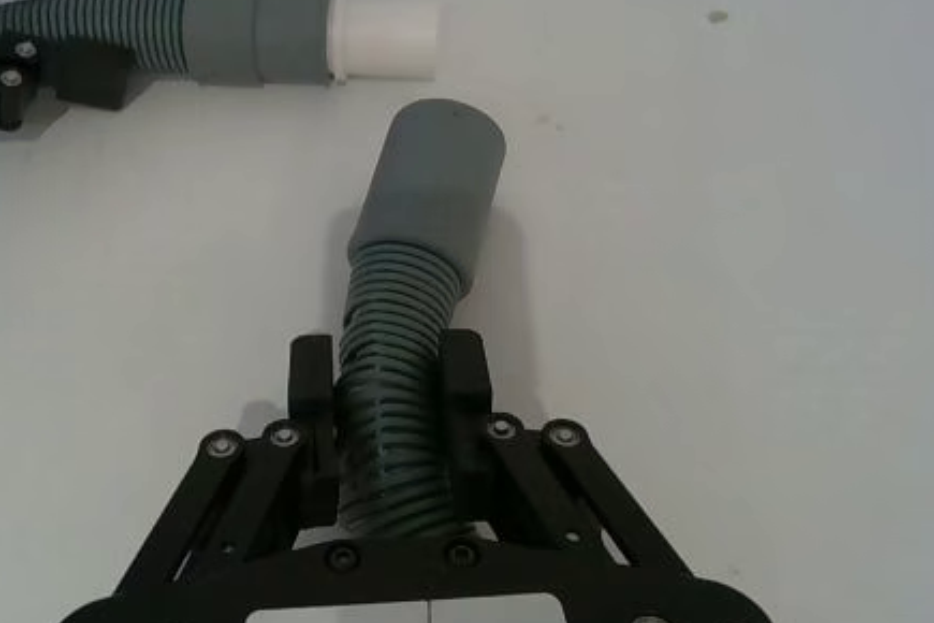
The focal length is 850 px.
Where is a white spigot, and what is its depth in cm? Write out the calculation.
Position in the image: (383, 37)
Edges: (331, 38), (436, 41)
Apparent size = √((436 − 331)² + (41 − 38)²) = 105 px
Actual size ≈ 2.4 cm
Depth = focal length × actual size ÷ apparent size = 850 × 2.4 ÷ 105 = 19.4 cm
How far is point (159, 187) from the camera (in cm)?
19.9
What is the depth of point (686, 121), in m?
0.190
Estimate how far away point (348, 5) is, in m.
0.196
